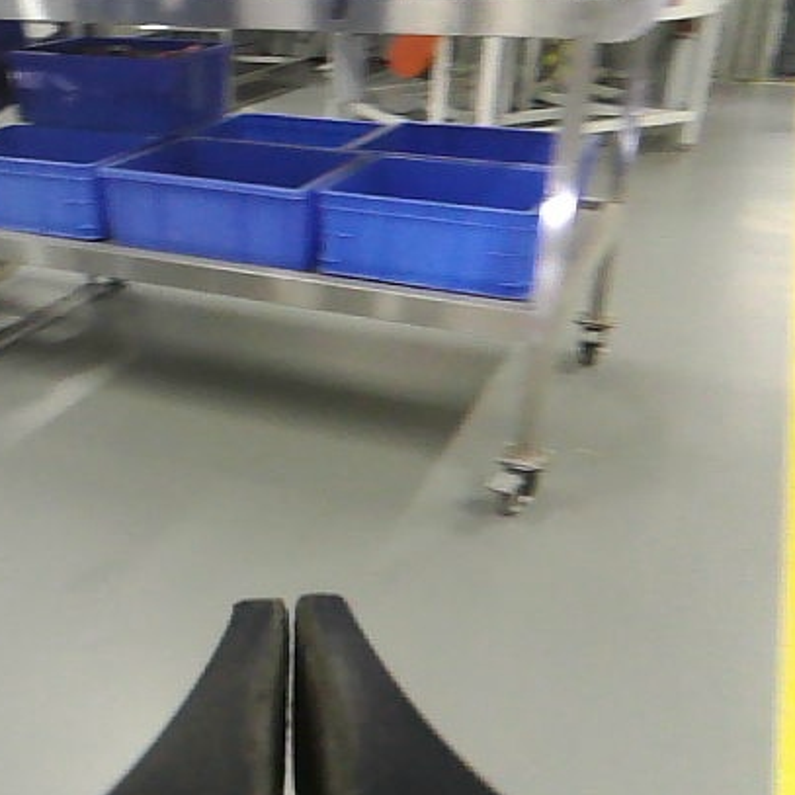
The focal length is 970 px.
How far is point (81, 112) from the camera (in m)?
2.372
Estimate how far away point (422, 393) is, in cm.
229.6
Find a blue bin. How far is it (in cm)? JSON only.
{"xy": [409, 221], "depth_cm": 178.5}
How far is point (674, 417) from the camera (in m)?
2.156
